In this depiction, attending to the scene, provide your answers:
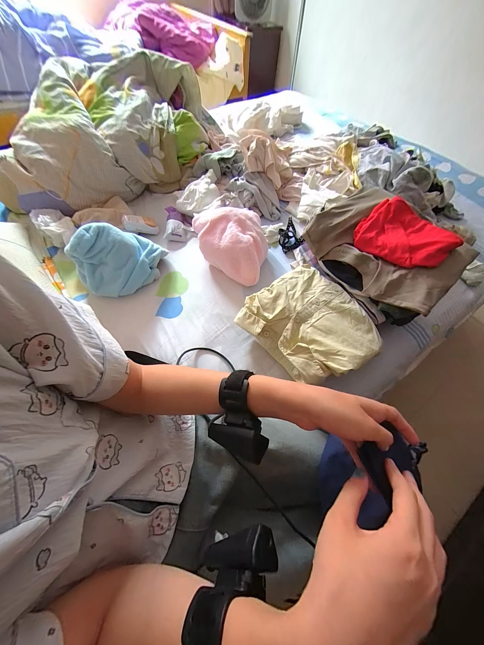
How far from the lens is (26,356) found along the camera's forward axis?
0.189 m

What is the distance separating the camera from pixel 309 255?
0.614m

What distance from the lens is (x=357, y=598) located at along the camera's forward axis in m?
0.139

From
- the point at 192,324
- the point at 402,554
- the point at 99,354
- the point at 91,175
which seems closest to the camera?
the point at 402,554

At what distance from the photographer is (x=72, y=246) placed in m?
0.477

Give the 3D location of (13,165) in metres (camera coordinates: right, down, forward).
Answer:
(-0.658, -0.451, 0.634)

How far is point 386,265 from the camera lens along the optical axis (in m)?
0.469

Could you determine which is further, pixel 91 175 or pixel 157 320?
pixel 91 175

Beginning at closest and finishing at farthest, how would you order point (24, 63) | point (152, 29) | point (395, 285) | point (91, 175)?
1. point (395, 285)
2. point (91, 175)
3. point (24, 63)
4. point (152, 29)

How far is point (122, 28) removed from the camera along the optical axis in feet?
4.692

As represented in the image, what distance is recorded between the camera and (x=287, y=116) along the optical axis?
1.013 metres

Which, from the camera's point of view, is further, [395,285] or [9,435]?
[395,285]

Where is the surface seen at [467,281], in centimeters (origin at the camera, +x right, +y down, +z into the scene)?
(66.0, -11.9, 64.7)

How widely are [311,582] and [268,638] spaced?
39 mm

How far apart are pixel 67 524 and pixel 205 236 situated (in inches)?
21.67

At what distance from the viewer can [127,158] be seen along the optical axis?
679mm

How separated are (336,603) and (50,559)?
20.8 cm

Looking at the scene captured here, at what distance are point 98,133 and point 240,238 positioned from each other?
54.3 cm

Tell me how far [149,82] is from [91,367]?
1.112 metres

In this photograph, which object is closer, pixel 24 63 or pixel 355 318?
pixel 355 318

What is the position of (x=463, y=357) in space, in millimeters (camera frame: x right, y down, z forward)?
(1242, 199, 1237)

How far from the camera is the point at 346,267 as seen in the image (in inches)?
20.57

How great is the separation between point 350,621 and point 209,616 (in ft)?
0.336
